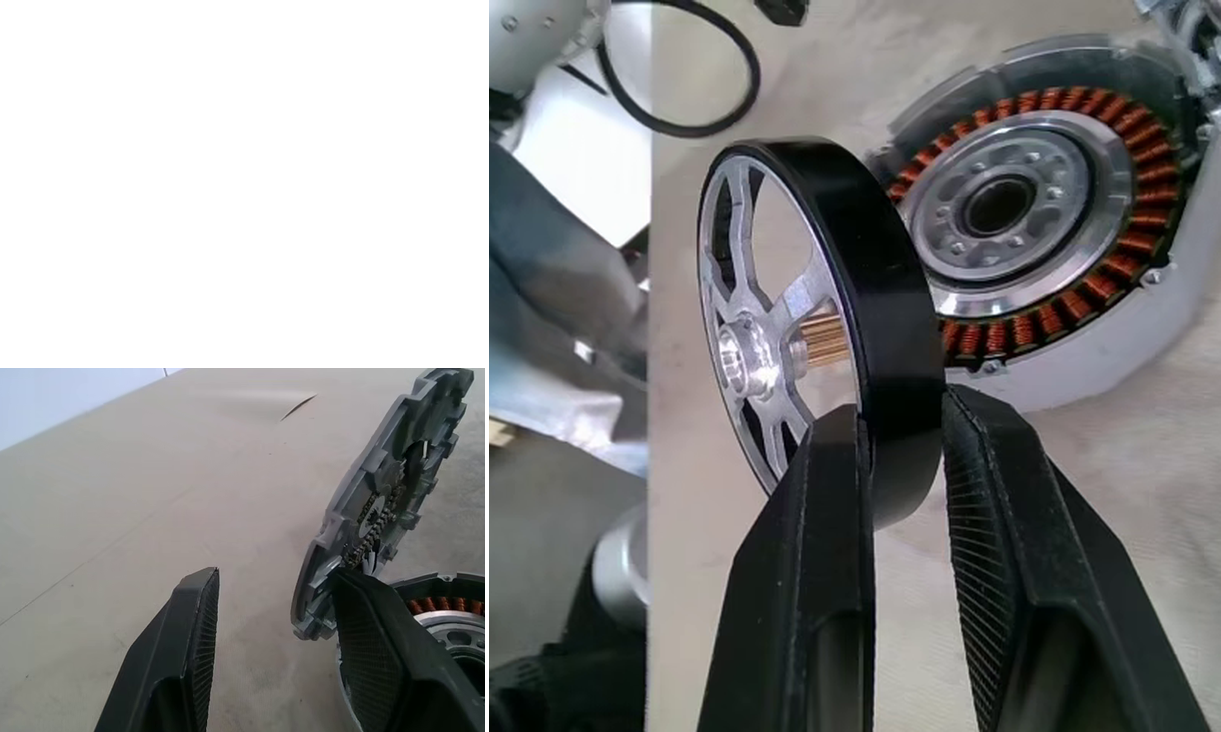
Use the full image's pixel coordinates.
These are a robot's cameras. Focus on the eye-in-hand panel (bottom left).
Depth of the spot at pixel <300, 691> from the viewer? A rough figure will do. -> 6 inches
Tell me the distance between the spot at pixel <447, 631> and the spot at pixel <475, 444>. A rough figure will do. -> 8 inches
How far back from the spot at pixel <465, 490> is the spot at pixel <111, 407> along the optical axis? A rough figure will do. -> 13 inches
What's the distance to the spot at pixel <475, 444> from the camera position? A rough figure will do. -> 11 inches
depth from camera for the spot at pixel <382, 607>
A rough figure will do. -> 3 inches
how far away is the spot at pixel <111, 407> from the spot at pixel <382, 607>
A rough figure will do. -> 23 inches
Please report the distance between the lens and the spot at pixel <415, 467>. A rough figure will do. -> 4 inches
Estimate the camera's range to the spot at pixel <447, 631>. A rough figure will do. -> 5 inches
